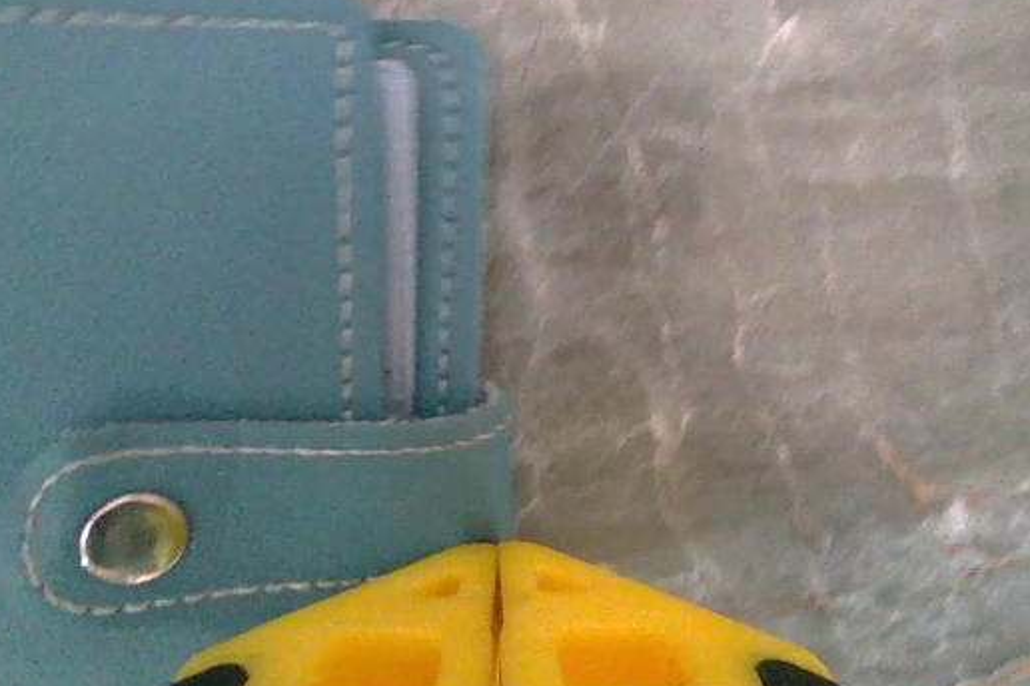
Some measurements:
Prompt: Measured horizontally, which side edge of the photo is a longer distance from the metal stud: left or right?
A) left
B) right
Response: B

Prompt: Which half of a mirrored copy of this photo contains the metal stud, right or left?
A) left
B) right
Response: B

